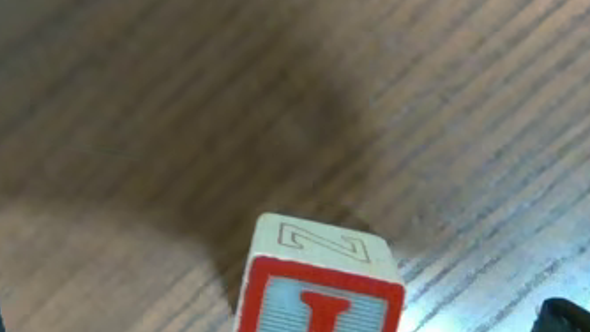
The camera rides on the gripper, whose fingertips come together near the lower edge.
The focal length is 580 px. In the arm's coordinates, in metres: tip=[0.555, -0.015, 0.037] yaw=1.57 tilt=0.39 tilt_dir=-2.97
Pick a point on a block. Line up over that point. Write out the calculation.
Block: at (320, 290)
Spot straight below the gripper: (259, 302)
Error right in the image ≈ 0.011 m
Error up in the image ≈ 0.003 m
Image right, in the arm's axes = (cos(yaw), sin(yaw)) = (cos(1.57), sin(1.57)) = (0.001, 1.000)
Image up, in the arm's axes = (-sin(yaw), cos(yaw)) = (-1.000, 0.001)
Move = error right × image right + error up × image up = 0.011 × (0.001, 1.000) + 0.003 × (-1.000, 0.001) = (-0.003, 0.011) m
Goal = tip + move = (0.555, -0.015) + (-0.003, 0.011) = (0.552, -0.004) m
Length of the move = √((-0.003)² + 0.011²) = 0.011 m
Lined up to begin with (within 0.02 m)? 0.011 < 0.02, so yes
